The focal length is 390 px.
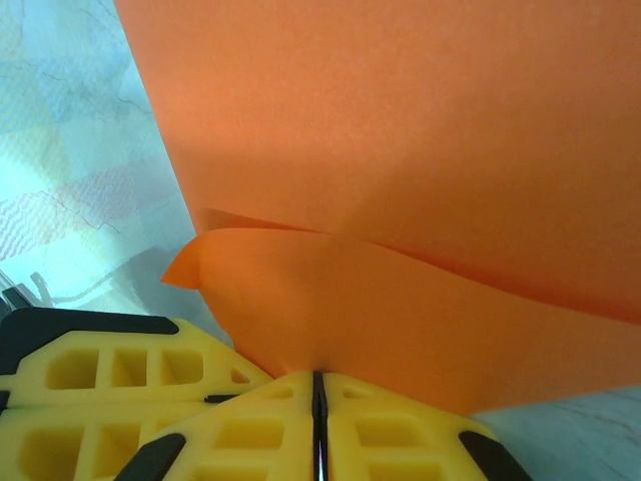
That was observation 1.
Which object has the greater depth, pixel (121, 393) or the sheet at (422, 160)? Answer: pixel (121, 393)
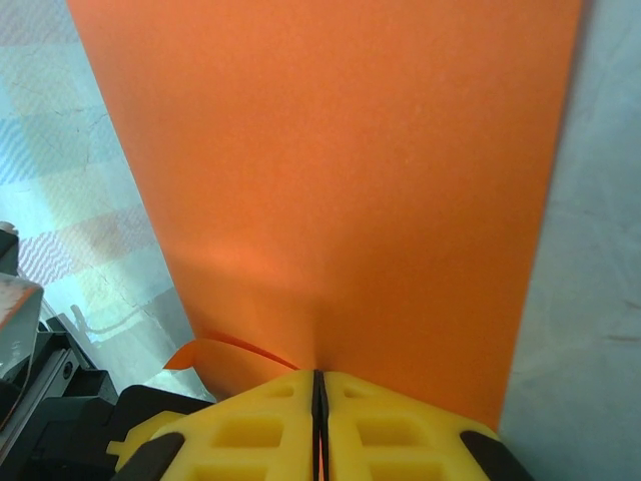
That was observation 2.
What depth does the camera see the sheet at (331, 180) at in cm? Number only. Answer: 6.5
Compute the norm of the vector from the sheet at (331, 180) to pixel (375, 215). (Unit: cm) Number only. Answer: 1.0
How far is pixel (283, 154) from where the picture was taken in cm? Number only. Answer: 7.0
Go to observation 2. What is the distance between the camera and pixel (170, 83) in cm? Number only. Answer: 8.2
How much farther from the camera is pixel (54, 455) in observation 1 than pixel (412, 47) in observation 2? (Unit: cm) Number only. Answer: 3.1
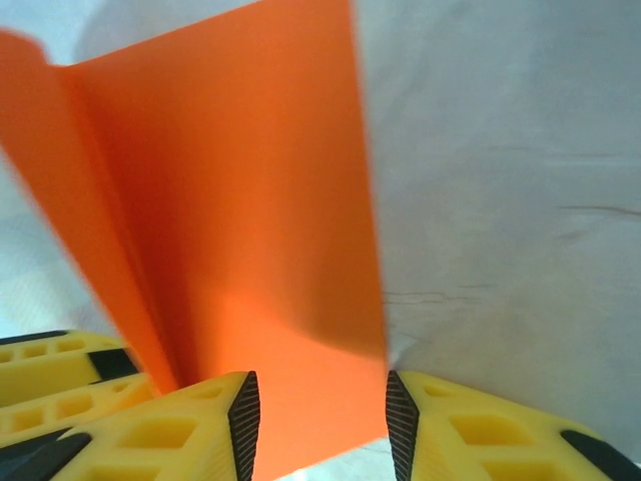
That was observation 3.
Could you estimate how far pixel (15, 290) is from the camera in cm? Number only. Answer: 24.4
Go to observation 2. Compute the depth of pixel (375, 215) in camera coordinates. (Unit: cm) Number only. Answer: 6.2
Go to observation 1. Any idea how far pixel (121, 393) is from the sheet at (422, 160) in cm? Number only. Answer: 8.1
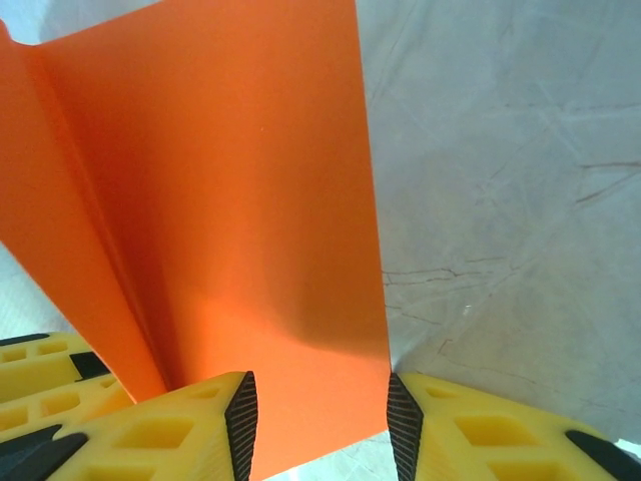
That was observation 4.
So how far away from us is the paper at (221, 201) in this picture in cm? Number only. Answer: 9.4
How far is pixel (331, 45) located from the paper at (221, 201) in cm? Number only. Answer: 4.4
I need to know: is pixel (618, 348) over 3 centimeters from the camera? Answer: Yes.
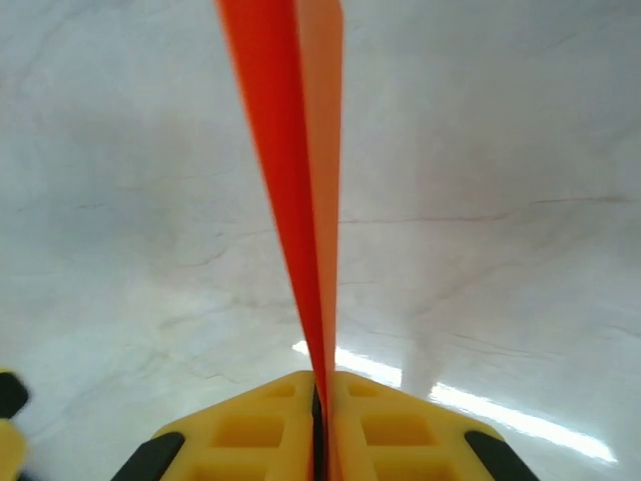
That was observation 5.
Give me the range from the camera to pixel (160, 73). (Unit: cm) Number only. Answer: 21.5
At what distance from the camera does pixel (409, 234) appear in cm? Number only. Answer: 16.6
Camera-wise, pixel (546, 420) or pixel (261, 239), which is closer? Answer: pixel (546, 420)
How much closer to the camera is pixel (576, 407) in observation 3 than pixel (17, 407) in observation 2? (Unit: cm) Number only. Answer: 4.6
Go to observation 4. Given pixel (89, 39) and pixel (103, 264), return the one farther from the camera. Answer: pixel (103, 264)
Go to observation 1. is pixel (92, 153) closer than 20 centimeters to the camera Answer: Yes.
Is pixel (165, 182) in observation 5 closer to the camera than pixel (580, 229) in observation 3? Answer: No.
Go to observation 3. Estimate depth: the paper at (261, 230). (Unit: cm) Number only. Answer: 9.8
